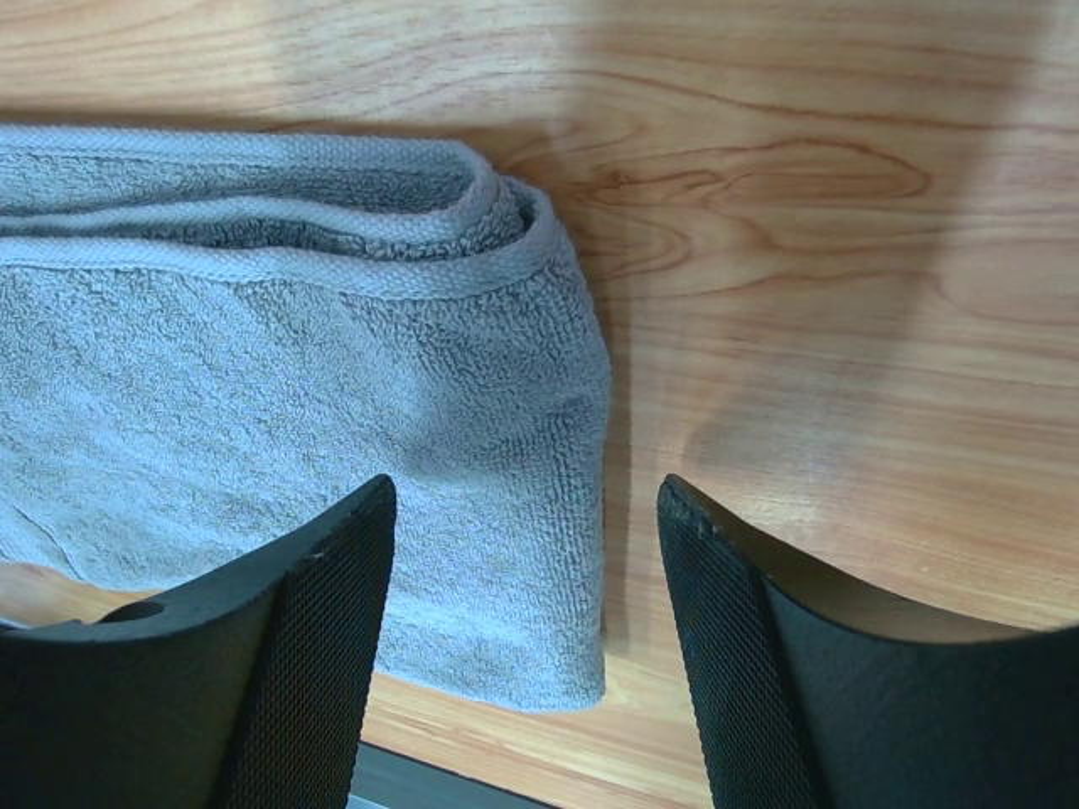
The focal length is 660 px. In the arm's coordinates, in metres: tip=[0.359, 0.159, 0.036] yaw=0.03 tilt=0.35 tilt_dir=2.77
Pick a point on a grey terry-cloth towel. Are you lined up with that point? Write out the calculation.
Grey terry-cloth towel: at (253, 324)
Spot straight below the gripper: (535, 473)
Offset right in the picture ≈ -0.070 m
Offset up in the picture ≈ 0.027 m
Picture right, in the arm's axes = (cos(yaw), sin(yaw)) = (cos(0.03), sin(0.03)) = (1.000, 0.030)
Picture up, in the arm's axes = (-sin(yaw), cos(yaw)) = (-0.030, 1.000)
Move = offset right × picture right + offset up × picture up = -0.070 × (1.000, 0.030) + 0.027 × (-0.030, 1.000) = (-0.071, 0.025) m
Goal = tip + move = (0.359, 0.159) + (-0.071, 0.025) = (0.288, 0.184) m
Length of the move = √((-0.071)² + 0.025²) = 0.075 m
Lined up (within 0.02 m)? 0.075 ≥ 0.02, so no
